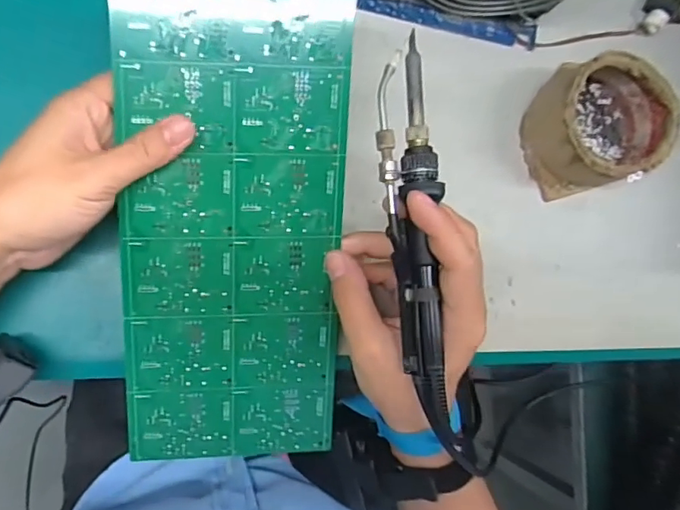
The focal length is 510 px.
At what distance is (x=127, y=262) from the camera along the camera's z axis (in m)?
0.292

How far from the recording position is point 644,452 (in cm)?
71.3

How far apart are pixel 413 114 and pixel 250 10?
0.108 m

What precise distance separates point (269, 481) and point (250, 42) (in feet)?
1.129

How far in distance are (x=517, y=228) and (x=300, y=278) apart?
0.565ft

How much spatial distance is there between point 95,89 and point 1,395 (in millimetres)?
180

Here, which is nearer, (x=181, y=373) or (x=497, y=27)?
(x=181, y=373)

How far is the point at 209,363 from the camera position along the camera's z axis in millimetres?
322

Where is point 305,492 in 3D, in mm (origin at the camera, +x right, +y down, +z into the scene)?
(-30, 193, 418)

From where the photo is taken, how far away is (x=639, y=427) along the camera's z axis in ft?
2.344

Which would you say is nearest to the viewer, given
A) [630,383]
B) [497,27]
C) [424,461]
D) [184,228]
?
[184,228]

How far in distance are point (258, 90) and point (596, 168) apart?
22.9cm

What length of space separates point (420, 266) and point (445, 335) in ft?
0.132

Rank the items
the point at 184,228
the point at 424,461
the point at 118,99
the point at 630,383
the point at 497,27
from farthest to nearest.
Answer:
the point at 630,383 > the point at 497,27 > the point at 424,461 > the point at 184,228 > the point at 118,99

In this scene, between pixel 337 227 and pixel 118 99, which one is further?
pixel 337 227

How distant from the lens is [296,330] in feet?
1.088

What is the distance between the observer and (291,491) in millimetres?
417

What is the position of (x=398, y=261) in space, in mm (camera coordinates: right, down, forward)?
(30, 3, 295)

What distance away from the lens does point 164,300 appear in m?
0.304

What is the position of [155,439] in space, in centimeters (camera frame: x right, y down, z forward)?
(-12.2, 12.1, 32.3)

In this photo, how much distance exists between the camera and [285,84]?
0.291m

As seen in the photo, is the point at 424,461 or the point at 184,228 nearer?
the point at 184,228

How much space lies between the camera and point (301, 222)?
0.315 m
